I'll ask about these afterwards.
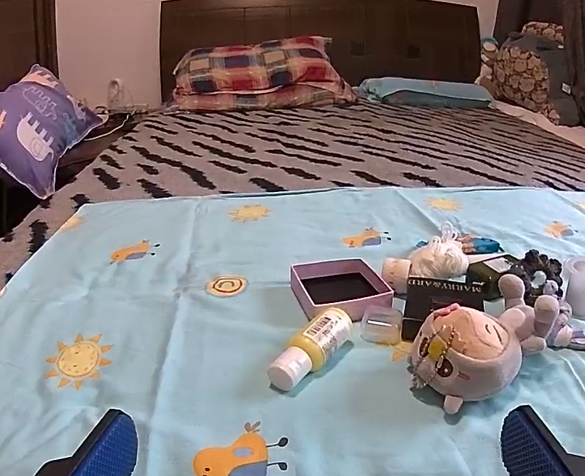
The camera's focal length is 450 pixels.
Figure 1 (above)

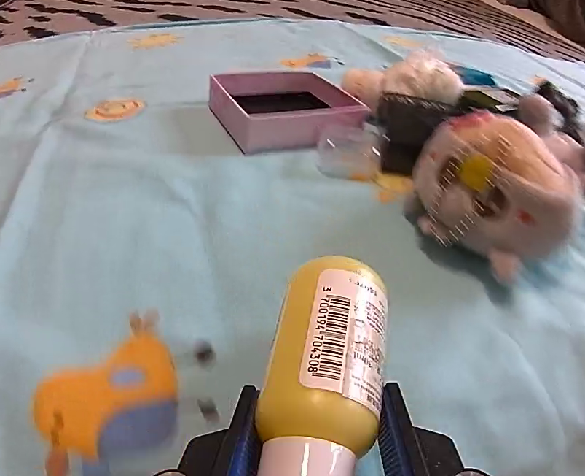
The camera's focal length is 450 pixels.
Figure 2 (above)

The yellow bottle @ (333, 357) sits 103 millimetres from the camera.
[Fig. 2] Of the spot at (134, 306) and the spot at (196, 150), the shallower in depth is the spot at (134, 306).
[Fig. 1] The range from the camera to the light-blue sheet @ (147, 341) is 366 millimetres.
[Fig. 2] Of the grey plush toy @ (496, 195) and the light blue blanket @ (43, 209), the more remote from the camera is the light blue blanket.
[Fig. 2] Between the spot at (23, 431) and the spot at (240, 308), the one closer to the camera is the spot at (23, 431).
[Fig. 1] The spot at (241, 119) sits 1472 millimetres from the camera.
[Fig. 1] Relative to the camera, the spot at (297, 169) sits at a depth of 850 millimetres.
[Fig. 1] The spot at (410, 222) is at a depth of 590 millimetres.
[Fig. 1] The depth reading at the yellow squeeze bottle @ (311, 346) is 319 millimetres.
